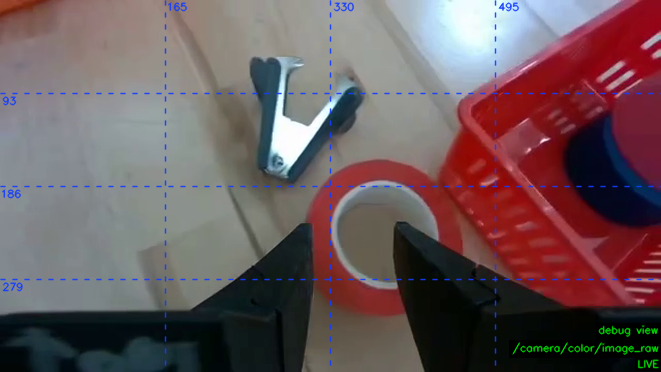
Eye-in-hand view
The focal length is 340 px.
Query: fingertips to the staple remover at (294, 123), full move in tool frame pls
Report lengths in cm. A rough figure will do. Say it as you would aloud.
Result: left by three centimetres, then up by three centimetres, then forward by five centimetres
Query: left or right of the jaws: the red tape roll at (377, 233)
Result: right
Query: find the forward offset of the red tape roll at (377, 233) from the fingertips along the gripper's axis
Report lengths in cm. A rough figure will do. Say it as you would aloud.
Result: four centimetres
